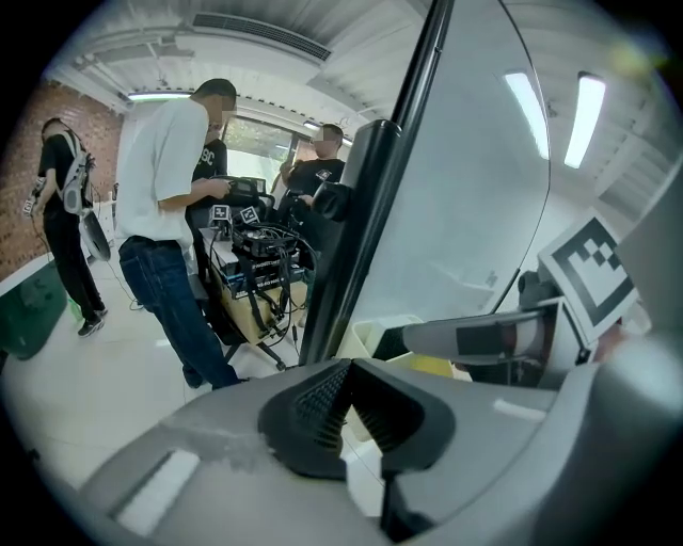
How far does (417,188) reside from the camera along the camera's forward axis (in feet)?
0.405

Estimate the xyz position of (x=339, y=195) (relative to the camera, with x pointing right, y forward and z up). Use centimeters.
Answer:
(-0.2, 10.7, 5.5)

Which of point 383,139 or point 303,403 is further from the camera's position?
point 383,139

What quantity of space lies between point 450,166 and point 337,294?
168mm

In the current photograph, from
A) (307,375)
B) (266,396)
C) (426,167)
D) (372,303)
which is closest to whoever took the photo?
(266,396)

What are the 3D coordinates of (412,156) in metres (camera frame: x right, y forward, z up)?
(0.055, 0.106, 0.094)

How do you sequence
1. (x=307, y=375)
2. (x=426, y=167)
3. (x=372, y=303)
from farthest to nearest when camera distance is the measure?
(x=372, y=303), (x=426, y=167), (x=307, y=375)

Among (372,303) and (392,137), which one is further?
(372,303)

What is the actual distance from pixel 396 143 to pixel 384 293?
13.9cm

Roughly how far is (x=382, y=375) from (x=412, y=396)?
24 millimetres

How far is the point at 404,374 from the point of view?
0.245 ft

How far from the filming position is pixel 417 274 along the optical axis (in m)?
0.185

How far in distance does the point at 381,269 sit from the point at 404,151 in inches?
3.95

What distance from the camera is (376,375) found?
0.078 m

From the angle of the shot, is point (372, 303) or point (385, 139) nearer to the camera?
point (385, 139)

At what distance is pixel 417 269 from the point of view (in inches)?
7.08

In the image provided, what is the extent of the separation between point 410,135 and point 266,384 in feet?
0.573

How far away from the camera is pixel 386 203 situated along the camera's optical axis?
11.0 centimetres

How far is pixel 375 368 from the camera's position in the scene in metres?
0.087

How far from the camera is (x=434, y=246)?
6.80 inches

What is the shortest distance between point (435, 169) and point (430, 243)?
7.9 centimetres

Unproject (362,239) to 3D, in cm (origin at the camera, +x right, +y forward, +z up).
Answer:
(1.4, 11.5, 2.5)

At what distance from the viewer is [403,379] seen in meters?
0.070
